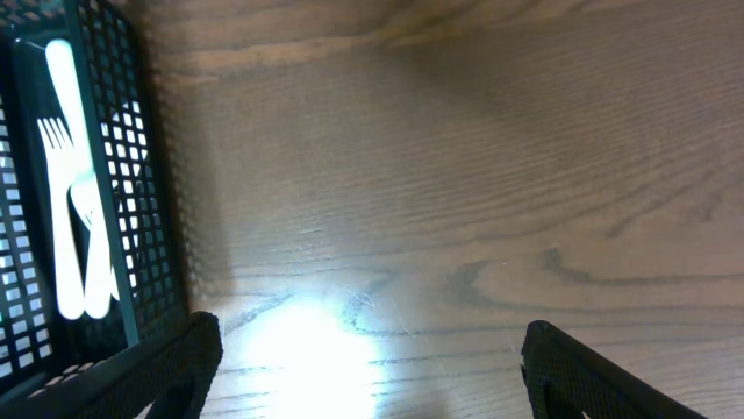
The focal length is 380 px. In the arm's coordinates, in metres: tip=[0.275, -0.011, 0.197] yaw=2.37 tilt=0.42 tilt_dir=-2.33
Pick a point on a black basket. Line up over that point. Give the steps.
Black basket: pixel (52, 347)
Spot straight below the gripper: (372, 248)
Gap right in the image ~ -0.251 m
Gap up in the image ~ -0.076 m
Image right, in the arm's axes = (cos(yaw), sin(yaw)) = (cos(2.37), sin(2.37)) = (-0.717, 0.697)
Image up, in the arm's axes = (-sin(yaw), cos(yaw)) = (-0.697, -0.717)
Move = gap right * image right + gap up * image up = -0.251 * (-0.717, 0.697) + (-0.076) * (-0.697, -0.717) = (0.233, -0.120) m
Target = tip + move = (0.275, -0.011) + (0.233, -0.120) = (0.508, -0.131) m
Distance to move = sqrt(0.233**2 + (-0.120)**2) = 0.262 m
Lined up already (within 0.02 m)? 0.262 >= 0.02, so no
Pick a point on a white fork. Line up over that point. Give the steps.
White fork: pixel (58, 144)
Spot straight below the gripper: (372, 248)
Gap right in the image ~ -0.244 m
Gap up in the image ~ 0.082 m
Image right, in the arm's axes = (cos(yaw), sin(yaw)) = (cos(2.37), sin(2.37)) = (-0.717, 0.697)
Image up, in the arm's axes = (-sin(yaw), cos(yaw)) = (-0.697, -0.717)
Move = gap right * image right + gap up * image up = -0.244 * (-0.717, 0.697) + 0.082 * (-0.697, -0.717) = (0.118, -0.229) m
Target = tip + move = (0.275, -0.011) + (0.118, -0.229) = (0.393, -0.240) m
Distance to move = sqrt(0.118**2 + (-0.229)**2) = 0.258 m
Lined up already (within 0.02 m)? 0.258 >= 0.02, so no
